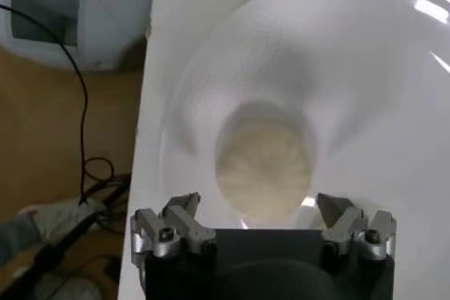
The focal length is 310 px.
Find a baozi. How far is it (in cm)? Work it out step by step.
Location: (263, 164)
Endpoints: (264, 122), (264, 220)
Apparent size = 220 - 122 = 98 px
Physical size ≈ 8.9 cm
Depth = focal length × physical size / apparent size = 310 × 8.9 / 98 = 28.2 cm
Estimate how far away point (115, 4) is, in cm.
77.4
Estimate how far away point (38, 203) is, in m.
1.014
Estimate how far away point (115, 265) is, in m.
0.992
